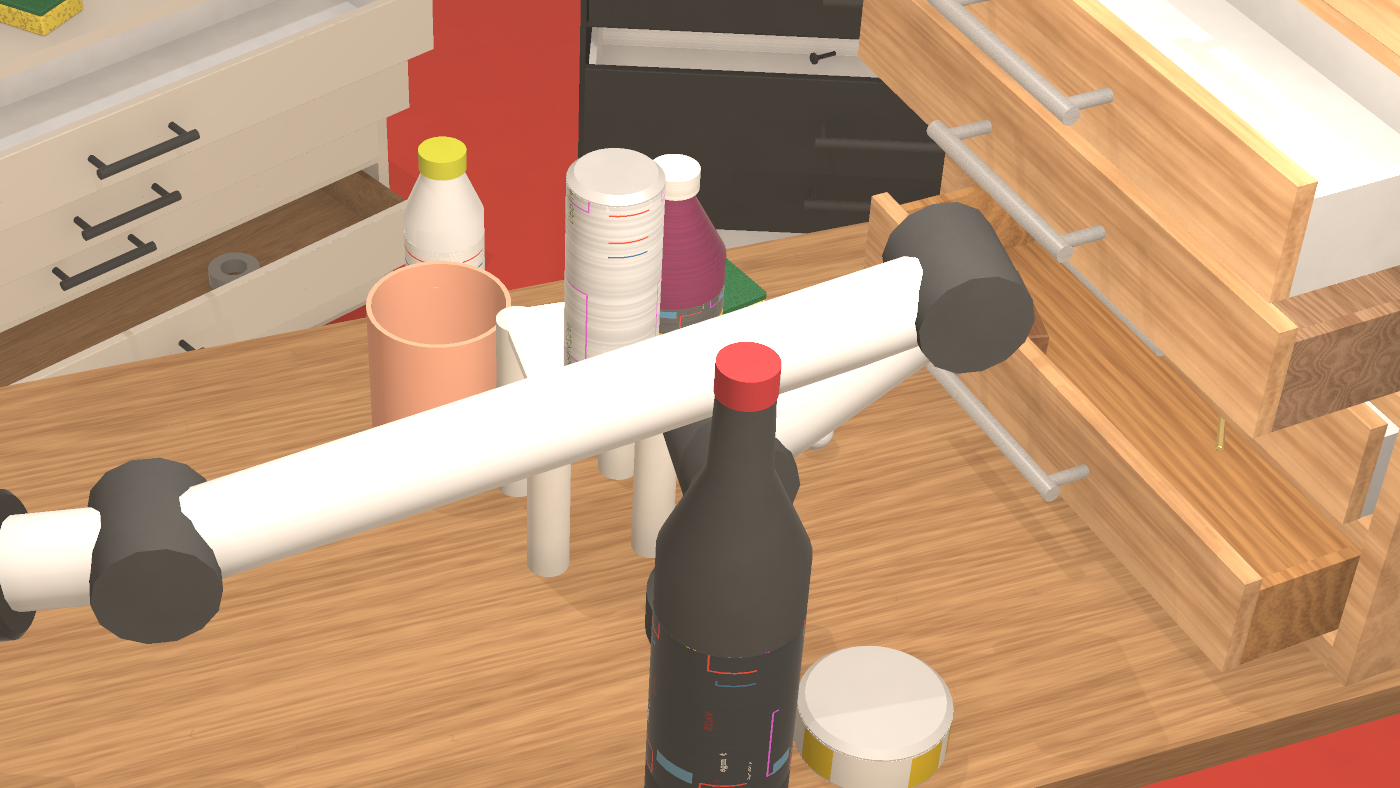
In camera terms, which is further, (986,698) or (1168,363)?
(1168,363)

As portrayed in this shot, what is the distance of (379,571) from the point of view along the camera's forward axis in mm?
1374

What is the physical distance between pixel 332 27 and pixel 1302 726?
1476 millimetres

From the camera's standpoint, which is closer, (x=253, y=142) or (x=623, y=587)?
(x=623, y=587)

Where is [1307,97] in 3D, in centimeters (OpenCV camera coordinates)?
(33.3, -16.3, 128.4)

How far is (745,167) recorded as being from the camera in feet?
8.79

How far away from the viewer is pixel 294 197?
8.974 feet

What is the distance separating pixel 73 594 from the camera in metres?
1.14

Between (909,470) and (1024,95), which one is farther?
(909,470)

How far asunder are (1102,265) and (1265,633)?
23.0 centimetres

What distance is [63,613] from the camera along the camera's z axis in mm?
1335

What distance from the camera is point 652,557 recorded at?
1.39 m

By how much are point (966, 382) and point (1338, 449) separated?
0.29m

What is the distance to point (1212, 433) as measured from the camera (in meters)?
1.48

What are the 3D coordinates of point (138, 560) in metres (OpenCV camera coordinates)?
(-0.266, 0.079, 1.109)

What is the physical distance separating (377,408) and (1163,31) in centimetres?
51.4

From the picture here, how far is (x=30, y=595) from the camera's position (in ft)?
3.73

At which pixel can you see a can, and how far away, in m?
(612, 252), 1.243 m
